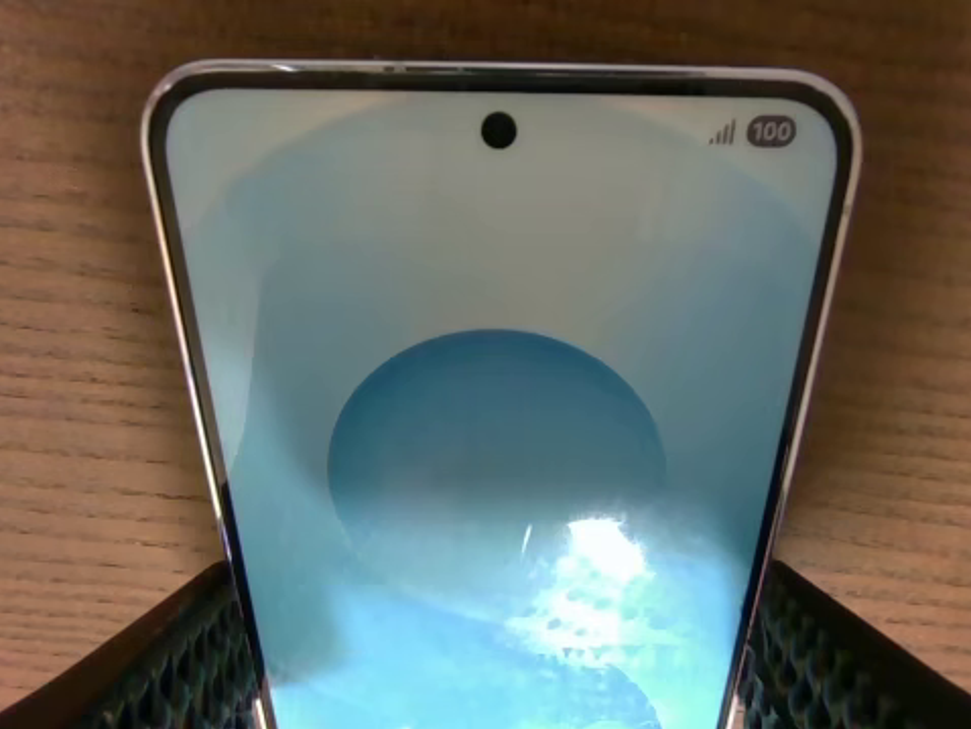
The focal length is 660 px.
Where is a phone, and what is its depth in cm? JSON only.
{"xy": [500, 254], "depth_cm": 6.9}
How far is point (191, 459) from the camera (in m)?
0.088
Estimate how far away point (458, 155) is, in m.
0.065
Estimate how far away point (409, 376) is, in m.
0.075
